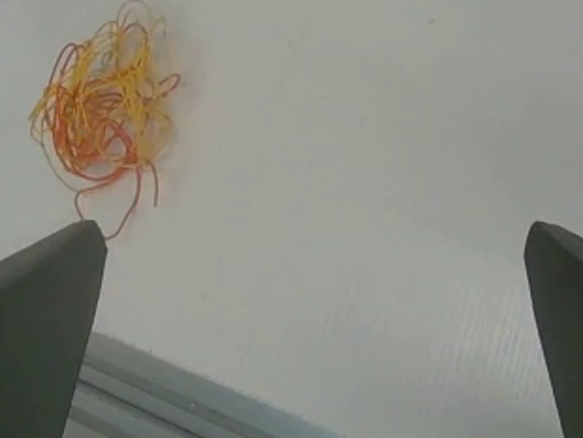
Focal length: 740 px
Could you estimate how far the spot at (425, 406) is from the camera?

The estimated depth of the spot at (425, 406) from the camera is 0.416 meters.

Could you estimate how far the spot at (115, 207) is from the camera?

The estimated depth of the spot at (115, 207) from the camera is 0.524 meters.

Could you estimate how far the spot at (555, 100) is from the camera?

The estimated depth of the spot at (555, 100) from the camera is 0.422 meters.

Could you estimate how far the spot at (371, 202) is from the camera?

The estimated depth of the spot at (371, 202) from the camera is 0.452 meters.

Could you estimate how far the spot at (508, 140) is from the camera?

The estimated depth of the spot at (508, 140) from the camera is 0.427 meters.

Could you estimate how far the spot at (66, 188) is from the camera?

The estimated depth of the spot at (66, 188) from the camera is 0.545 meters.

